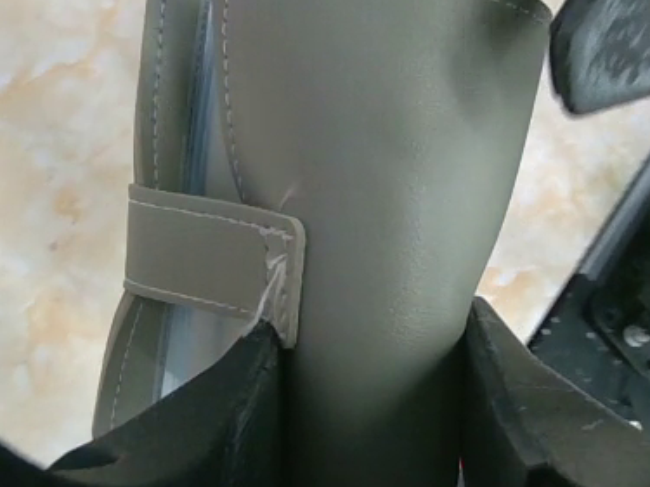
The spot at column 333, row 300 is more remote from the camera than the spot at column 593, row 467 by 0.052 m.
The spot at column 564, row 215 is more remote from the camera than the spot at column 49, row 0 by 0.117 m.
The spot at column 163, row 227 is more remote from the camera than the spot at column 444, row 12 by 0.029 m.
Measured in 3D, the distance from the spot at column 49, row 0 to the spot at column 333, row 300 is 0.267 m.
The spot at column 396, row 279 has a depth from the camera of 0.118 m.
